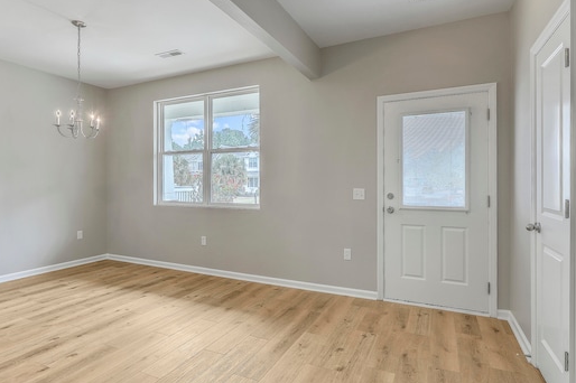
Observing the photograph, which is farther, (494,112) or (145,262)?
(145,262)

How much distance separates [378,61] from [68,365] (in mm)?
3744

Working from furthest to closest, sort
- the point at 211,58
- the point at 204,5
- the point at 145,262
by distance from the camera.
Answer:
1. the point at 145,262
2. the point at 211,58
3. the point at 204,5

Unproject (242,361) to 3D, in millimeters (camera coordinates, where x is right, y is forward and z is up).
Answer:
(-325, 2342, -1181)

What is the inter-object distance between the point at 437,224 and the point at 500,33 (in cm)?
183

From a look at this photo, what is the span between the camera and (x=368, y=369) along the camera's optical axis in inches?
89.9

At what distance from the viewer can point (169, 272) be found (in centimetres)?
455

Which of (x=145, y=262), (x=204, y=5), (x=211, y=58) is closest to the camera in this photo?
(x=204, y=5)

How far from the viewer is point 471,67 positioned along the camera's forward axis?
316cm

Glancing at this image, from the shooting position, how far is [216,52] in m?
3.78

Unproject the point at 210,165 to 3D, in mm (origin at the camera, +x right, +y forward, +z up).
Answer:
(-1097, 4532, 374)

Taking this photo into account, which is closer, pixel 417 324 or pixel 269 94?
pixel 417 324

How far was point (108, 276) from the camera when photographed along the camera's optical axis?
4.33 m

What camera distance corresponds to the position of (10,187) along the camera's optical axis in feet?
13.2

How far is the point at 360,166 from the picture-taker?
359 centimetres

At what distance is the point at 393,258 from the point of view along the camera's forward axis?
11.5ft

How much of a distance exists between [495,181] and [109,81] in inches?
202

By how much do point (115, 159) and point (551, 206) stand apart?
5.37 meters

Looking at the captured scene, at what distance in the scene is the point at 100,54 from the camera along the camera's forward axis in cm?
373

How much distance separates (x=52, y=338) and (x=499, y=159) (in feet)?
13.4

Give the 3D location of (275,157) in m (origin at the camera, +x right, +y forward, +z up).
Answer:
(-0.17, 4.03, 0.43)

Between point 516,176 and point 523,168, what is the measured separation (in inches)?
10.3

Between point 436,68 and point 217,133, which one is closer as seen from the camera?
point 436,68
